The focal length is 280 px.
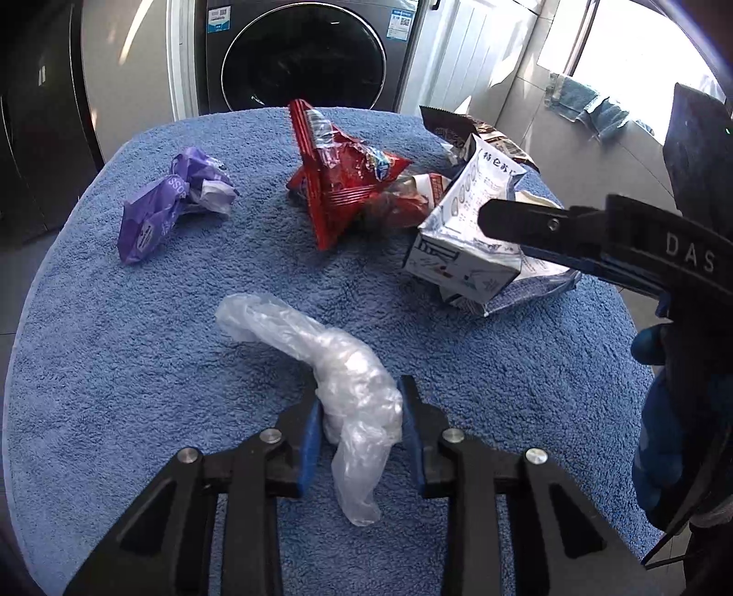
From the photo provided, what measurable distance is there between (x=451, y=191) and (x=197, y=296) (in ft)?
0.49

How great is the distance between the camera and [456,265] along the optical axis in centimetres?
12.7

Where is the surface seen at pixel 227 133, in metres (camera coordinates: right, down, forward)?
(-0.155, -0.202, 0.250)

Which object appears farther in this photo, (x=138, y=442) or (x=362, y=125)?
(x=362, y=125)

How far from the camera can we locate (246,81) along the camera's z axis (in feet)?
1.82

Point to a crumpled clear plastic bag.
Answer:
(321, 362)

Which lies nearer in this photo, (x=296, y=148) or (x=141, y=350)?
(x=141, y=350)

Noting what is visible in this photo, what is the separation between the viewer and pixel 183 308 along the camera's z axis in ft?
0.44

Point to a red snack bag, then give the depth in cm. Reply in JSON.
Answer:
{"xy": [339, 179], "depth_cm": 14.0}

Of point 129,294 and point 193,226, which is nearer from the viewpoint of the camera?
point 129,294

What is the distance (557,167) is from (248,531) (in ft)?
3.21

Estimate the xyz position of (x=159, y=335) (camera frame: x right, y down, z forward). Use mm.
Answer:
(-111, 14, 124)

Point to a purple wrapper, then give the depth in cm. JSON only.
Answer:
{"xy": [170, 206], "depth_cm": 13.8}

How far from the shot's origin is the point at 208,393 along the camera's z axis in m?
0.12

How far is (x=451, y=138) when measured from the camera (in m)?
0.21

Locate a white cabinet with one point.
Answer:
(472, 55)

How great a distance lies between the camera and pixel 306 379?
0.420ft

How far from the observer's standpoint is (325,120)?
0.417ft

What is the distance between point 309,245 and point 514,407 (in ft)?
0.51

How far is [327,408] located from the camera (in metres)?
0.10

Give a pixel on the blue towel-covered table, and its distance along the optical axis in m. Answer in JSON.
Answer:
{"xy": [138, 367], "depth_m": 0.112}

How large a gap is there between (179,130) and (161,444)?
14.21 inches
